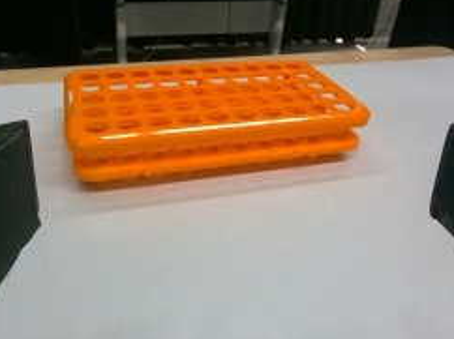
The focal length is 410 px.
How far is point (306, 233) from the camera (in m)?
0.28
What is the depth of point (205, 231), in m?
0.27
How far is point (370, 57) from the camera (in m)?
0.67
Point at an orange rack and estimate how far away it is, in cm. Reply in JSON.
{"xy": [211, 117], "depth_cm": 31.9}
